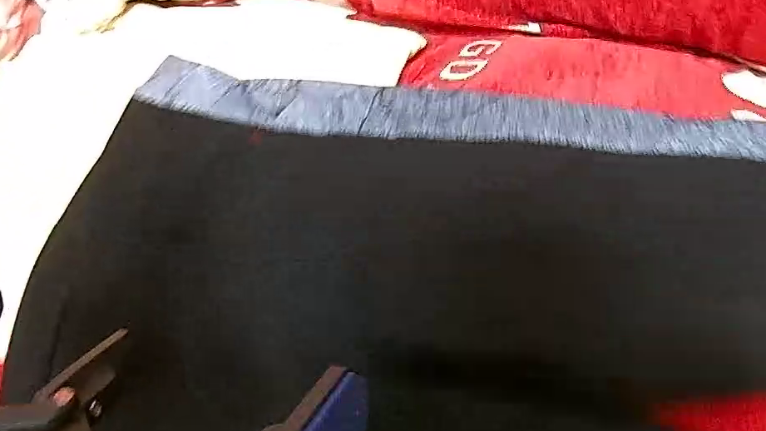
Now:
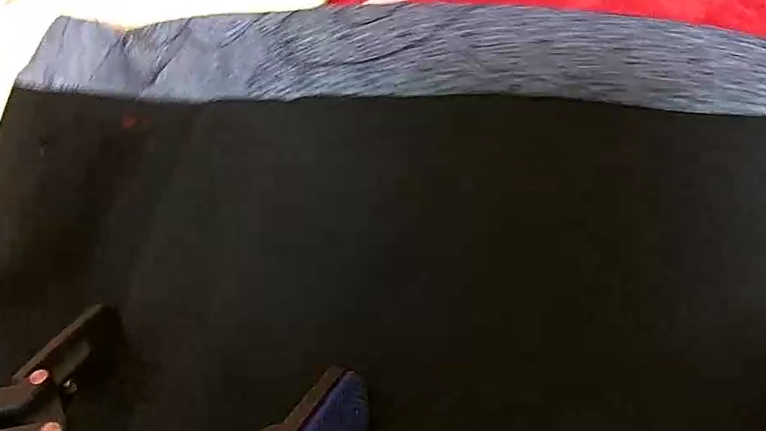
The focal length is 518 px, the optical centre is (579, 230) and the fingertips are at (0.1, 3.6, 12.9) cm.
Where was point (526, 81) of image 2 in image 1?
[542, 135]
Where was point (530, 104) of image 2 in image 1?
[542, 147]
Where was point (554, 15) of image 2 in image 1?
[548, 101]
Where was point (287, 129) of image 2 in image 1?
[380, 163]
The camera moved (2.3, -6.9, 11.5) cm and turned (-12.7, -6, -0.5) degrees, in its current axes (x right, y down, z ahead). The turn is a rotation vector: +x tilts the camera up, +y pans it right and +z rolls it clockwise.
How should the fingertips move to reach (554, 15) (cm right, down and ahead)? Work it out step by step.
Same point in image 1: (548, 101)
Lens distortion: small
With the camera's turn undone = (548, 101) rotated by (12.7, 6, 0.5) degrees = (604, -30)
Disparity in x = 604 - 554 = 50 px
Pixels from centre = 604 - 579 = 25 px
Depth = (focal length × move right - pixels from centre × move ahead) / disparity = (518 × 2.3 - 25 × 11.5) / 50 = (1191.4 - 287.5) / 50 = 903.9 / 50 = 18.1 cm
Right of the camera ≈ -0.9 cm
Down from the camera ≈ -8.0 cm
From the fingertips = (right, down, depth) - fingertips = (-0.9, -8.0, 18.1) - (0.1, 3.6, 12.9) = (-1.0, -11.6, 5.2) cm
Between the fingers? no
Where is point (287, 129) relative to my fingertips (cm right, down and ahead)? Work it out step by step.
Same point in image 1: (380, 163)
Lens distortion: too large to triangulate
Depth ≈ 15.4 cm
Right of the camera ≈ -10.0 cm
Down from the camera ≈ -3.5 cm
From the fingertips = (right, down, depth) - fingertips = (-10.0, -3.5, 15.4) - (0.1, 3.6, 12.9) = (-10.1, -7.1, 2.5) cm
Between the fingers? no
